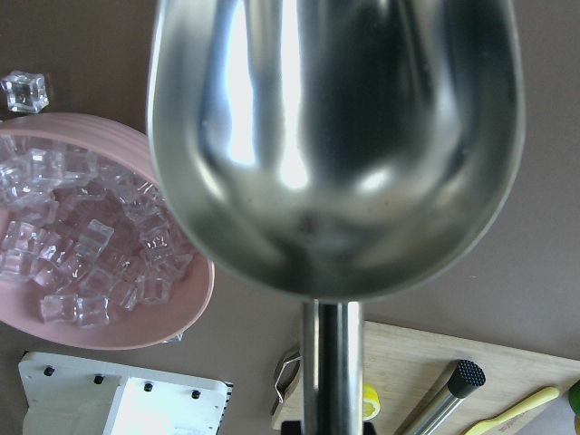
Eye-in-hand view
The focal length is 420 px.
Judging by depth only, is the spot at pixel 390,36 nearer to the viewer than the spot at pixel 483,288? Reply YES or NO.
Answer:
YES
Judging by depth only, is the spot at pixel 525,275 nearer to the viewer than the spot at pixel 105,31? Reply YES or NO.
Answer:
NO
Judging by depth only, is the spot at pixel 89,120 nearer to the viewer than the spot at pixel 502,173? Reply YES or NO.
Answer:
NO
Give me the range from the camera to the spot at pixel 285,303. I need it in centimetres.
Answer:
45.1 centimeters
